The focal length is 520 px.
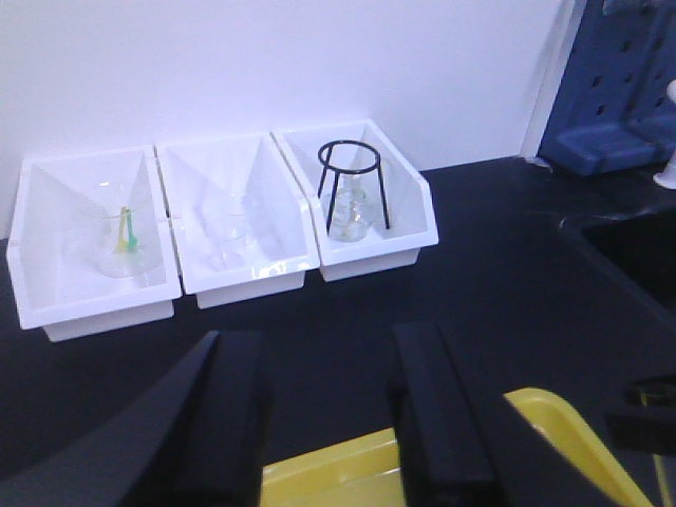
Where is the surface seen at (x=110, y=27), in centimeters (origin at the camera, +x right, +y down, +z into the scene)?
(-24.4, -22.7, 59.3)

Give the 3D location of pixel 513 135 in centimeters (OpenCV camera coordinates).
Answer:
(32.5, -16.2, 90.8)

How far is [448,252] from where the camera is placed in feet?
2.356

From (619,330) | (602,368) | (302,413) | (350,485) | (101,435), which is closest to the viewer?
(101,435)

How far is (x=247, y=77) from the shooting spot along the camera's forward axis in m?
0.684

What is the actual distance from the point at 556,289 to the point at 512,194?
0.211 m

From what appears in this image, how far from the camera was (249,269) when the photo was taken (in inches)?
22.91

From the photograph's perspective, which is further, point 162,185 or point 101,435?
point 162,185

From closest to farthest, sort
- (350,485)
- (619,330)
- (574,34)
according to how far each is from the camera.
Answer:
(350,485), (619,330), (574,34)

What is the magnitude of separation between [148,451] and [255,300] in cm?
56.7

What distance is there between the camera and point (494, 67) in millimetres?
808

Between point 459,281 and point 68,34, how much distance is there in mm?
548

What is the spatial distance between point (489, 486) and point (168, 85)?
0.661 m

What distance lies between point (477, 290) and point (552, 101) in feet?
1.306

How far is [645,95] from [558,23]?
0.252m

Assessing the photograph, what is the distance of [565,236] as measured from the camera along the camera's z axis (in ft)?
2.492

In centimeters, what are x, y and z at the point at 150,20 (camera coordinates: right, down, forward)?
(-20.2, -24.0, 60.3)

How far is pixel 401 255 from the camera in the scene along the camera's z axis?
669 mm

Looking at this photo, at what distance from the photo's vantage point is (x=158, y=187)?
61.6 centimetres

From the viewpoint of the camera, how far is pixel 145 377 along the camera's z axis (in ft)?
1.777

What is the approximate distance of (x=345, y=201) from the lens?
690 millimetres

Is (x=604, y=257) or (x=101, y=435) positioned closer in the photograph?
(x=101, y=435)

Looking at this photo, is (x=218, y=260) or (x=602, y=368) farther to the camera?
(x=218, y=260)
